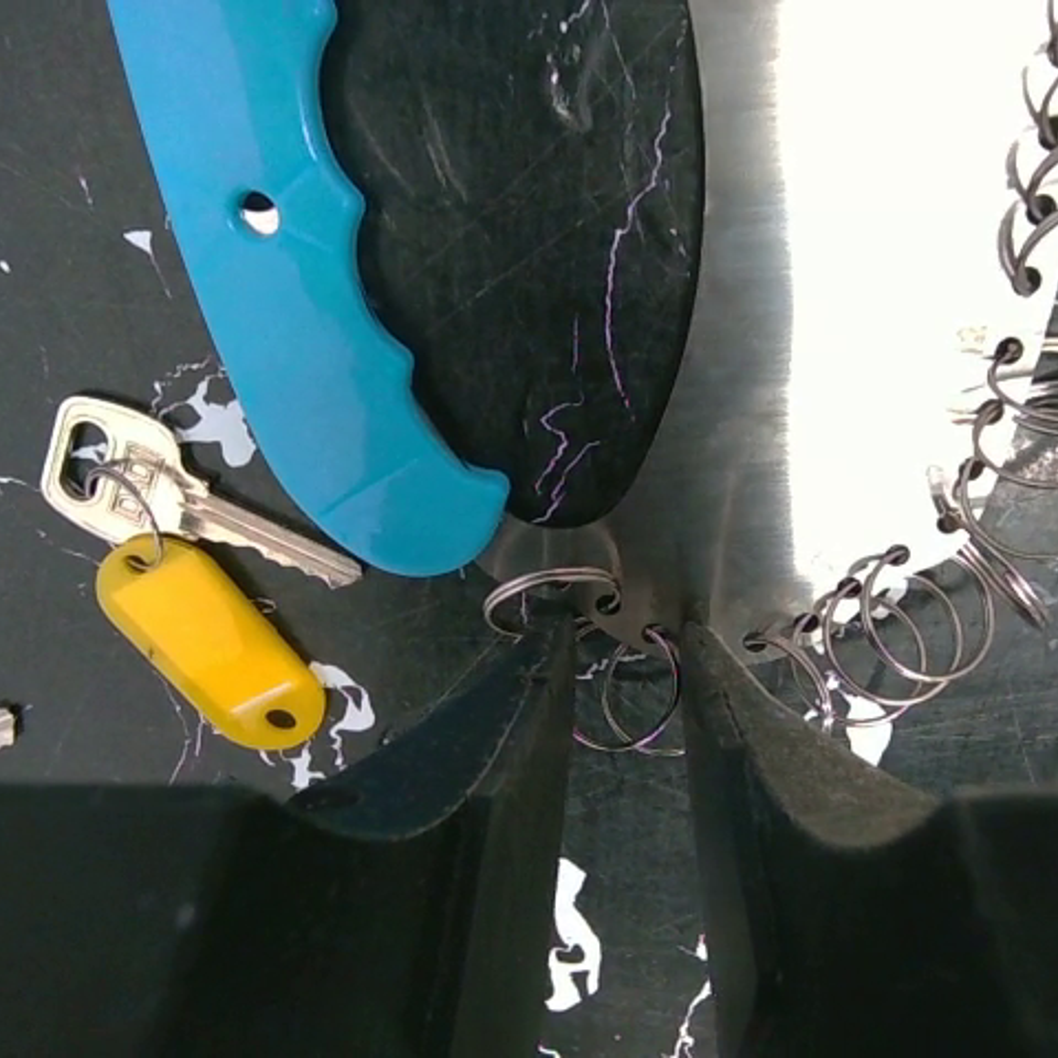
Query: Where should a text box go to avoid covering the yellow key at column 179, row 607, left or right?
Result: Right
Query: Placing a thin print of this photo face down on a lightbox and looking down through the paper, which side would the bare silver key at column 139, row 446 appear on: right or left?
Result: Right
